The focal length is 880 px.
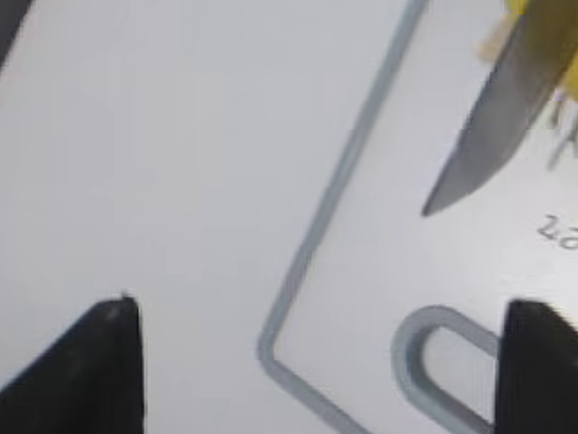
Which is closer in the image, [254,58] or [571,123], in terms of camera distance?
[571,123]

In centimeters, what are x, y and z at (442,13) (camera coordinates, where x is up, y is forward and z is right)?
(8.2, 34.9, 6.2)

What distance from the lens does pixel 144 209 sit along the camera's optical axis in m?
0.437

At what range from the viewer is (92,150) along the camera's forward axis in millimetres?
461

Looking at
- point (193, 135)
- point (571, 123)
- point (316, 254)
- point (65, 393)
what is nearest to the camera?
point (65, 393)

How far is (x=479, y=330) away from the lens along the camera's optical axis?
0.329 meters

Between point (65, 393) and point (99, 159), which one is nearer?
point (65, 393)

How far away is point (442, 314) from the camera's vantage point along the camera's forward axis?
33.7cm

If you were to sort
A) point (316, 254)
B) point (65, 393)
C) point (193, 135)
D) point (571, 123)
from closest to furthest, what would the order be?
point (65, 393) → point (571, 123) → point (316, 254) → point (193, 135)

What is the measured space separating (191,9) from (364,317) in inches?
7.07

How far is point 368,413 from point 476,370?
4.8 centimetres

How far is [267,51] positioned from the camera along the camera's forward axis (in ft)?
1.321

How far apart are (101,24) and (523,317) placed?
0.396 metres

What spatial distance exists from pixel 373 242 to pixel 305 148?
0.056 m

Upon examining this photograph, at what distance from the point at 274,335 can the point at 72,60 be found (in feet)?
0.656

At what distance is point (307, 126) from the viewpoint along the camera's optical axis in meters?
0.385

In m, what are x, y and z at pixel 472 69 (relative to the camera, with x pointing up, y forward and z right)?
(0.057, 0.338, 0.071)

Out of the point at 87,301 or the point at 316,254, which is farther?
the point at 87,301

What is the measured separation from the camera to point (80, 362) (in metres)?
0.100

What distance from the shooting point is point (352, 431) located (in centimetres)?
35.8

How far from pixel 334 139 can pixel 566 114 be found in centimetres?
9.9

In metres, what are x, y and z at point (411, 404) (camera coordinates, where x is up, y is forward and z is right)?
(-0.071, 0.345, 0.047)

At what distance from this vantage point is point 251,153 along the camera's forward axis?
1.324 ft
